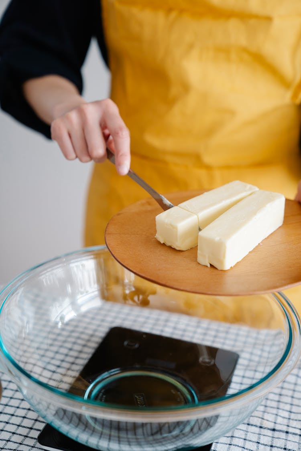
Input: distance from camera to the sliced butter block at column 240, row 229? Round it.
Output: Around 65cm
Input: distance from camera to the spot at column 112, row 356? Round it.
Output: Around 70cm
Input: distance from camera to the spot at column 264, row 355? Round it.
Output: Around 69cm
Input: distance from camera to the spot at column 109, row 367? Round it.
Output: Around 68cm
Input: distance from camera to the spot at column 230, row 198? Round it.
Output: Around 72cm
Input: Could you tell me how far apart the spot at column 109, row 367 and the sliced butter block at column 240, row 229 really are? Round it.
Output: Around 18cm
